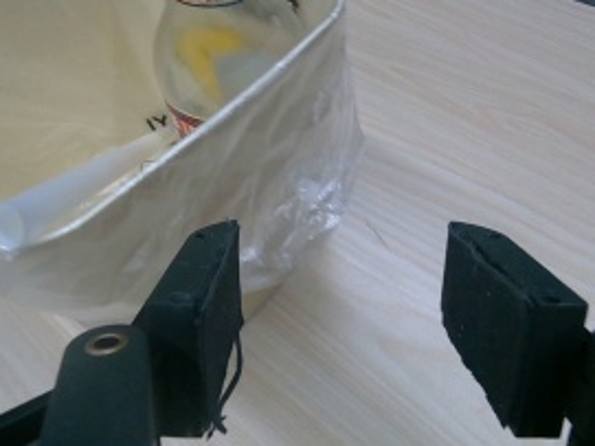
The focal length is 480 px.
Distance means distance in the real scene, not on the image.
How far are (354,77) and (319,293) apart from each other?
18.4cm

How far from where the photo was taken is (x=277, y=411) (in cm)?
23.2

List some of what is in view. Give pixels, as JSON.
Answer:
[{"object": "bottle", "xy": [211, 51]}]

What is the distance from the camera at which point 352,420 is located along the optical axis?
0.745ft

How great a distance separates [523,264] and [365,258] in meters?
0.20

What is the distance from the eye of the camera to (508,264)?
0.08 meters

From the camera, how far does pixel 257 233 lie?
19.2 centimetres

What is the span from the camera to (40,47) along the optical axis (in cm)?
24.3

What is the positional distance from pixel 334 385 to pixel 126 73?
0.22 meters

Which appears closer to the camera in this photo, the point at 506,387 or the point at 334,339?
the point at 506,387

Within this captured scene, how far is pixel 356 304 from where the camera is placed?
26.1 cm

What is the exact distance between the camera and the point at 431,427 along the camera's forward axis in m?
0.22

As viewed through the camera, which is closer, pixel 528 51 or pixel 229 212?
pixel 229 212

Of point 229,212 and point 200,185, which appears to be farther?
point 229,212

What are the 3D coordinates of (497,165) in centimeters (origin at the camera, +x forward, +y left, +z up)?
(30.9, -13.0, 3.7)

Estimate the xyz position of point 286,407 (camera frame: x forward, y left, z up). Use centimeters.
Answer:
(23.3, 0.5, -9.0)

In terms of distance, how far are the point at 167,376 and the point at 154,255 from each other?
79mm

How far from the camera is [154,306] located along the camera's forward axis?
0.07 meters
